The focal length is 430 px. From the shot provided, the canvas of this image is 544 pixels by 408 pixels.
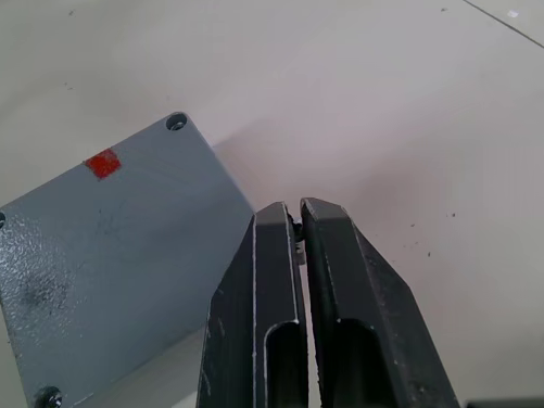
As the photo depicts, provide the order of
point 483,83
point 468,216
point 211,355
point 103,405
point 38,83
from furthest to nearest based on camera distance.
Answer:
point 38,83, point 483,83, point 468,216, point 103,405, point 211,355

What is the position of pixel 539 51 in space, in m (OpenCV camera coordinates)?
(0.130, -0.074, 0.206)

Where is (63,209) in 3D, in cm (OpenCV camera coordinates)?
(-6.2, 0.2, 12.6)

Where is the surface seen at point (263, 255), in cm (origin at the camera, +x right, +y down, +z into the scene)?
(-0.1, 0.9, 7.7)

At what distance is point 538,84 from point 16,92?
271mm

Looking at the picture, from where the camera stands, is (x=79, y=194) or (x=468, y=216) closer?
(x=79, y=194)

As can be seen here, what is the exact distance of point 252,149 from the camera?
19.6cm

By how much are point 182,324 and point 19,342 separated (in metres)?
0.043

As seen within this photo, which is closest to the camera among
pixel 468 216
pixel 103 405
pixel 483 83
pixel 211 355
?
pixel 211 355

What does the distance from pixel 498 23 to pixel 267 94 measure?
126 millimetres

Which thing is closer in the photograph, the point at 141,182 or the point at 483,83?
the point at 141,182

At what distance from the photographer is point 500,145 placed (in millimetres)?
182

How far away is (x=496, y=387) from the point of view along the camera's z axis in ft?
0.453

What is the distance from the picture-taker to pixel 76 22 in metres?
0.262

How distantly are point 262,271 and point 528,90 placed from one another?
18.3cm

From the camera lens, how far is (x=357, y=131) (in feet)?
0.636

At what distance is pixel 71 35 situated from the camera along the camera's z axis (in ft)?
0.840

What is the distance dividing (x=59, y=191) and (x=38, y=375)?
53 millimetres

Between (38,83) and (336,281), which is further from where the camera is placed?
(38,83)

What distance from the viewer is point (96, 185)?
129mm

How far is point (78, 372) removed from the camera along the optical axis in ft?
0.336

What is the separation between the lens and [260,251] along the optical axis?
0.079 metres

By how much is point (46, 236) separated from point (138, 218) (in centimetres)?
2.8
